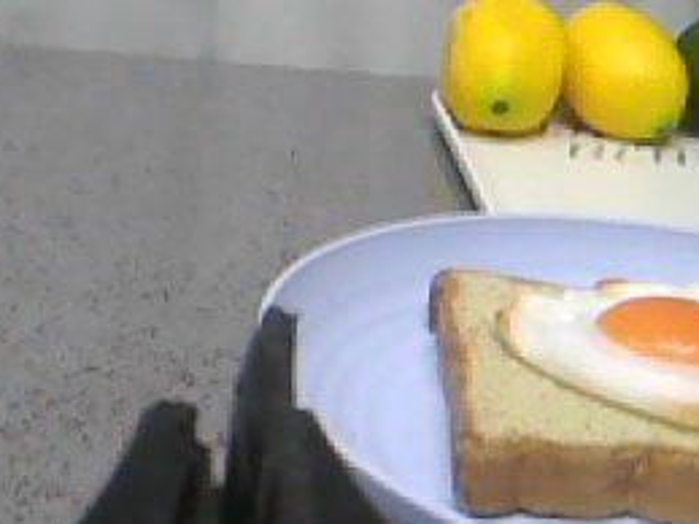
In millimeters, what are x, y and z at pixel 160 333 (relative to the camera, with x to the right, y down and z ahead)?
(-60, 23, 415)

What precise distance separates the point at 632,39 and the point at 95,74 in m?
0.288

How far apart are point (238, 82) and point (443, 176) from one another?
7.33 inches

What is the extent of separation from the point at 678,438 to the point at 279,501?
0.240m

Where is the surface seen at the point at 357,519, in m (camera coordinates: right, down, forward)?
(0.001, 0.019, 0.101)

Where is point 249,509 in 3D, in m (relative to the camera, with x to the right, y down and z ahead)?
(-0.008, 0.021, 0.112)

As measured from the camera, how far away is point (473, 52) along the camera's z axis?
25.49 inches

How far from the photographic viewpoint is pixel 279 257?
488 millimetres

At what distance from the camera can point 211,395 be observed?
37.8 centimetres

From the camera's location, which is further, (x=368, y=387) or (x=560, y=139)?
(x=560, y=139)

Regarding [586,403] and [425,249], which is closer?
[586,403]

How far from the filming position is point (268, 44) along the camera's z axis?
784 mm

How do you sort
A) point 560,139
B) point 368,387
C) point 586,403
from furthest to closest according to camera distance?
point 560,139 → point 368,387 → point 586,403

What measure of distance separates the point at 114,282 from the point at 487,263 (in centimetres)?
12.6

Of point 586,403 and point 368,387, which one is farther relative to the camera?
point 368,387

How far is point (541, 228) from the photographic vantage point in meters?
0.451

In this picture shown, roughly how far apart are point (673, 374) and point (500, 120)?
32.3cm

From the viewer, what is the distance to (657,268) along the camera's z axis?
0.451 m

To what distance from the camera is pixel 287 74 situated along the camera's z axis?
77.2 cm

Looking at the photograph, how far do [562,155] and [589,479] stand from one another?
0.344 meters

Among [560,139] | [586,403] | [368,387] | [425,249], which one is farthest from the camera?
[560,139]

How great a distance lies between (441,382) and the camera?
15.27 inches

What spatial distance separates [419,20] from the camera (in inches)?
30.82
